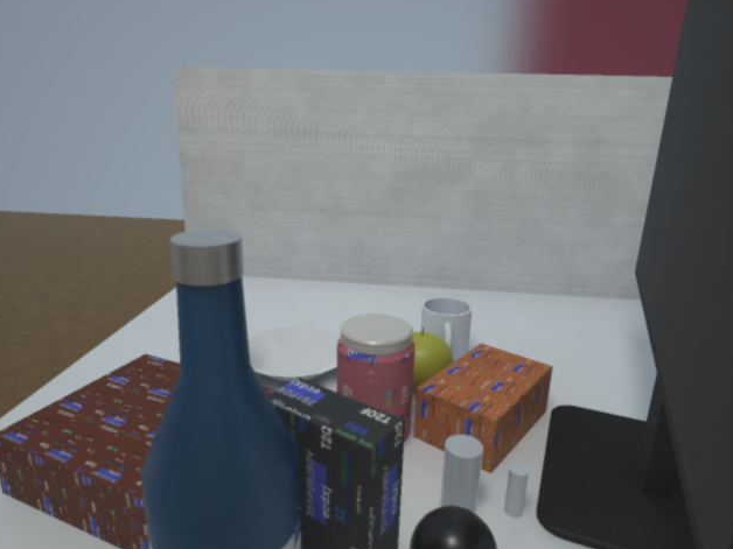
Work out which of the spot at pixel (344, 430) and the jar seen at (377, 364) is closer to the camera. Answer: the spot at pixel (344, 430)
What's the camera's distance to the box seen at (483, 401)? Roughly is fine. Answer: 55 centimeters
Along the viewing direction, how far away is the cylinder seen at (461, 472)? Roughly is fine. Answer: 47 centimeters
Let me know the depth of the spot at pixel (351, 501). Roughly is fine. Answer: 30 centimeters
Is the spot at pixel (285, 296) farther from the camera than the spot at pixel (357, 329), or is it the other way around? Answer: the spot at pixel (285, 296)
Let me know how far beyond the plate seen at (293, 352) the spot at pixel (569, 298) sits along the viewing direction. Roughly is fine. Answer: 25 centimeters
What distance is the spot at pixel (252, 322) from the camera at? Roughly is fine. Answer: 89 centimeters
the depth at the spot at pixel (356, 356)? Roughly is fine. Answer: 53 centimeters
